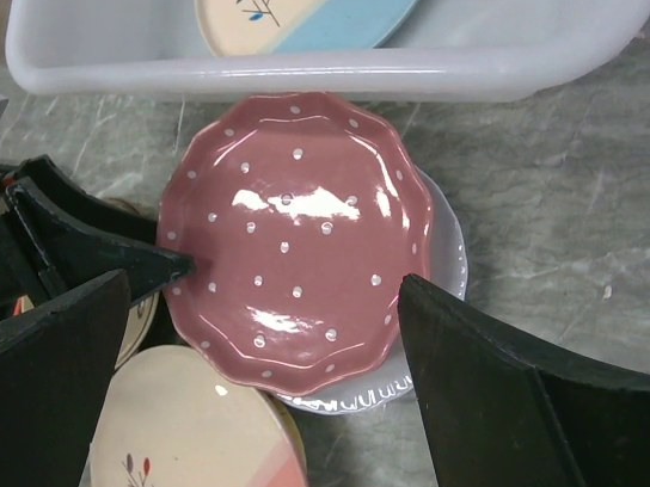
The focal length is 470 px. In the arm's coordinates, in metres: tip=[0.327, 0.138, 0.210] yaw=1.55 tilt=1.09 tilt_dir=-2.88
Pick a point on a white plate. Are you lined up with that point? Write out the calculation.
White plate: pixel (367, 392)
Going straight down, the gripper lands at: (390, 288)
Error right in the picture: about -0.021 m
Error up in the picture: about -0.063 m
Picture right, in the arm's axes = (cos(yaw), sin(yaw)) = (cos(1.55), sin(1.55)) = (0.021, 1.000)
Picture up, in the arm's axes = (-sin(yaw), cos(yaw)) = (-1.000, 0.021)
Move = error right * picture right + error up * picture up = -0.021 * (0.021, 1.000) + (-0.063) * (-1.000, 0.021) = (0.063, -0.022) m
New position = tip + move = (0.327, 0.138) + (0.063, -0.022) = (0.390, 0.116) m
Length of the move = sqrt(0.063^2 + (-0.022)^2) = 0.067 m
Lined up (within 0.02 m)? 0.067 >= 0.02, so no
